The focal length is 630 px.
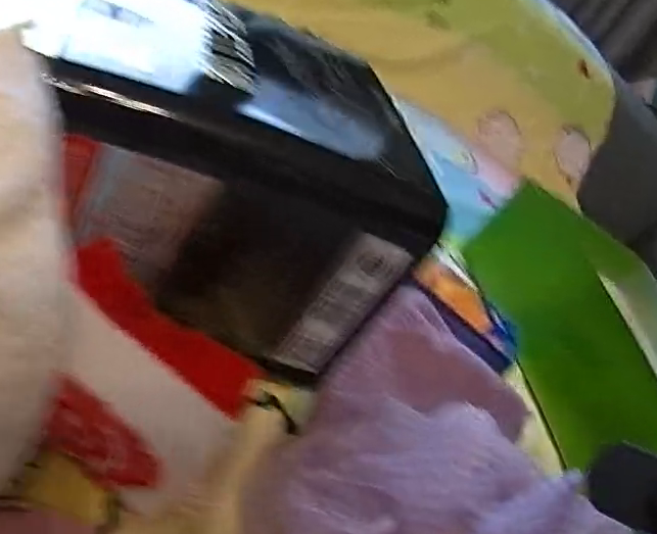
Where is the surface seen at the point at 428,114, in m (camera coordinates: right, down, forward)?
(0.106, -0.156, 0.628)

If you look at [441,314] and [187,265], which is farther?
[441,314]

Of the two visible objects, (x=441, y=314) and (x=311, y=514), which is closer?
(x=311, y=514)

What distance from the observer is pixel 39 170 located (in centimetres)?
12.1

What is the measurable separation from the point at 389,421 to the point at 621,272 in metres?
0.396

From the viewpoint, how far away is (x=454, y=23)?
65.2 centimetres

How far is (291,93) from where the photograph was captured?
187 millimetres

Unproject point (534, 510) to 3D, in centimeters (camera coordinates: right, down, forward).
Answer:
(6.1, 6.3, 16.2)

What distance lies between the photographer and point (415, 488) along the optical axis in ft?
0.541

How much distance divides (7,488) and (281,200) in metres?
0.106

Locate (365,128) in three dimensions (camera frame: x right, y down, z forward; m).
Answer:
(0.013, -0.044, 0.198)

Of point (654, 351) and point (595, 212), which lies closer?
point (654, 351)

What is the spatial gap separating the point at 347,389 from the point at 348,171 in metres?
0.080

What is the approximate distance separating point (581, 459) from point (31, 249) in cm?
29.7

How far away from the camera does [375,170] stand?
0.586 feet

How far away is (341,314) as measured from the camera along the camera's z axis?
0.200 m

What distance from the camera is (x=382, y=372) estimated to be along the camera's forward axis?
0.229 meters

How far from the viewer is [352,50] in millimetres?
608

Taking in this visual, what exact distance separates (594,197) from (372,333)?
735 millimetres

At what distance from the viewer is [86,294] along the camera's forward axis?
14.9cm

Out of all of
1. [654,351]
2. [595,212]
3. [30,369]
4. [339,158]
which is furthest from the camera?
[595,212]

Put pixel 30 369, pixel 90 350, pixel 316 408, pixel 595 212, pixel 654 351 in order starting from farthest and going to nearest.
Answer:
1. pixel 595 212
2. pixel 654 351
3. pixel 316 408
4. pixel 90 350
5. pixel 30 369

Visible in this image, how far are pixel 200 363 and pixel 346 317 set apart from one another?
0.193ft
